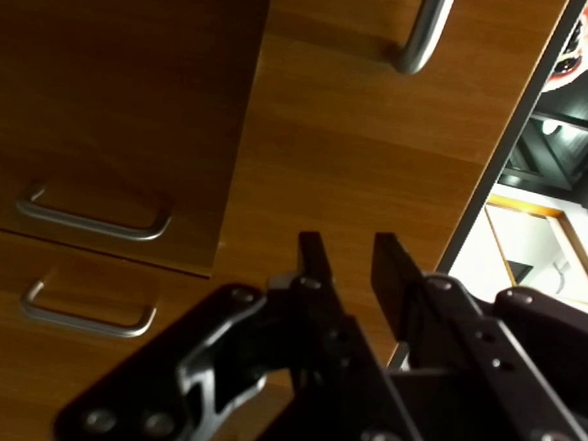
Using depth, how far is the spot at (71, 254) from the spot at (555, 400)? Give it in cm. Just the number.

36.3

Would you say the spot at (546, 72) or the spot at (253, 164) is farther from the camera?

spot at (546, 72)

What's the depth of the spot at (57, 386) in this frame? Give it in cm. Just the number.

44.4

